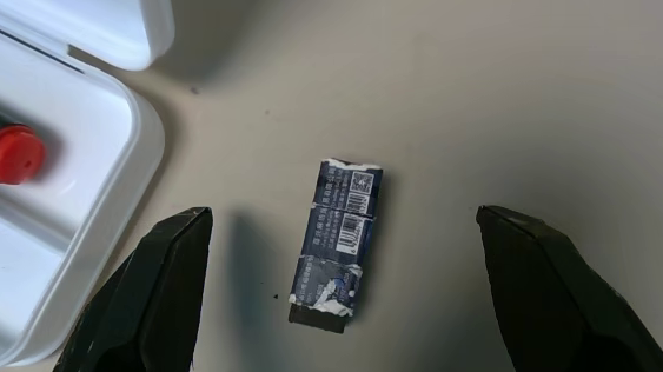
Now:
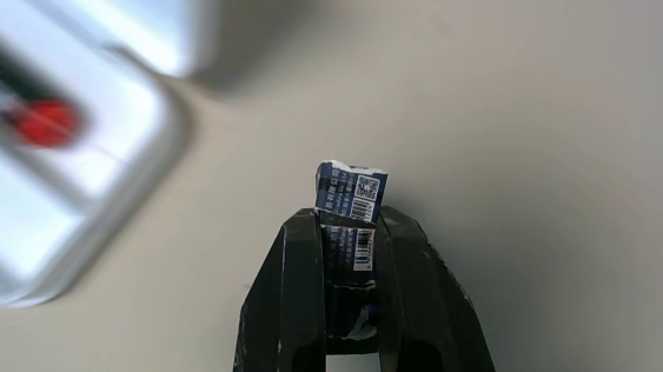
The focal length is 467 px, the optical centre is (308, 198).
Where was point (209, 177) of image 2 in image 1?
[205, 180]
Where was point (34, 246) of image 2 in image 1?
[23, 296]
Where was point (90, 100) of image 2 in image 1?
[54, 119]
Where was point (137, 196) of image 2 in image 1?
[128, 217]
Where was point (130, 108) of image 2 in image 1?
[101, 120]
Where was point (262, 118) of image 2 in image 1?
[252, 102]
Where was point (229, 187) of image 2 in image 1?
[230, 188]
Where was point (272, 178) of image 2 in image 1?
[277, 168]
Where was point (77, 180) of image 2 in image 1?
[57, 213]
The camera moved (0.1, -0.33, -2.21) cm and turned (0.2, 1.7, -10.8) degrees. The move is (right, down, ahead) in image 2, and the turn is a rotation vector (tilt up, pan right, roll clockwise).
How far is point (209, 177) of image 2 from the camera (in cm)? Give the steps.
In image 1: (205, 180)
Lens distortion: small
Without the rotation = (205, 180) rotated by (-0.2, -1.7, 10.8) degrees = (196, 161)
Disparity in y = 161 - 177 = -16 px
Pixels from centre = 161 - 198 = -37 px
Depth = (focal length * move down - pixels from centre * move ahead) / disparity = (467 * (-0.33) - (-37) * (-2.21)) / (-16) = (-154.11 - 81.77) / (-16) = -235.88 / (-16) = 14.7 cm
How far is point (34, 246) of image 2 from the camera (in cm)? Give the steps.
In image 1: (23, 296)
Lens distortion: small
Without the rotation = (23, 296) rotated by (-0.2, -1.7, 10.8) degrees = (-10, 242)
Disparity in x = -10 - 34 = -44 px
Pixels from centre = -10 - 308 = -318 px
Depth = (focal length * move right - pixels from centre * move ahead) / disparity = (467 * 0.1 - (-318) * (-2.21)) / (-44) = (46.7 - 702.78) / (-44) = -656.08 / (-44) = 14.9 cm
